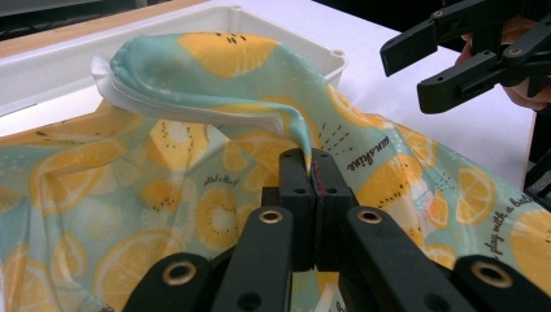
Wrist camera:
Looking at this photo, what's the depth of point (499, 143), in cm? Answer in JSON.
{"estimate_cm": 30.5}
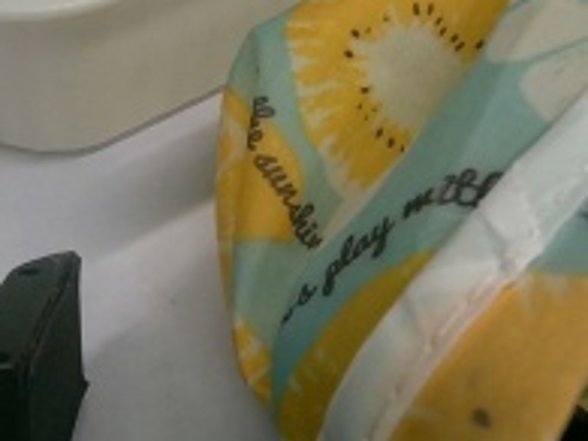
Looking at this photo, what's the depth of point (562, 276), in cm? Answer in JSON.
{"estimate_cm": 6.6}
